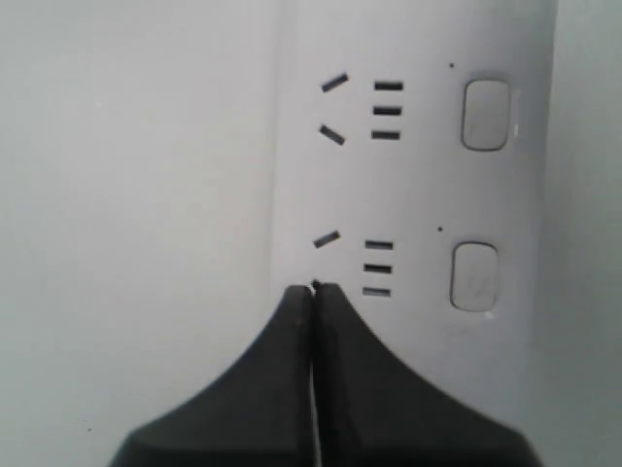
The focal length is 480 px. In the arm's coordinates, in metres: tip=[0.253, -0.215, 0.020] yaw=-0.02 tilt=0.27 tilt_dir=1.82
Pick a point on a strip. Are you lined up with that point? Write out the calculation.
Strip: pixel (418, 186)
Spot straight below the gripper: (322, 297)
Error right in the image ≈ 0.027 m
Error up in the image ≈ 0.039 m
Image right, in the arm's axes = (cos(yaw), sin(yaw)) = (cos(-0.02), sin(-0.02)) = (1.000, -0.020)
Image up, in the arm's axes = (-sin(yaw), cos(yaw)) = (0.020, 1.000)
Move = error right × image right + error up × image up = 0.027 × (1.000, -0.020) + 0.039 × (0.020, 1.000) = (0.028, 0.038) m
Target = tip + move = (0.253, -0.215) + (0.028, 0.038) = (0.281, -0.177) m
Distance to move = √(0.028² + 0.038²) = 0.047 m
Lined up (within 0.02 m)? 0.047 ≥ 0.02, so no
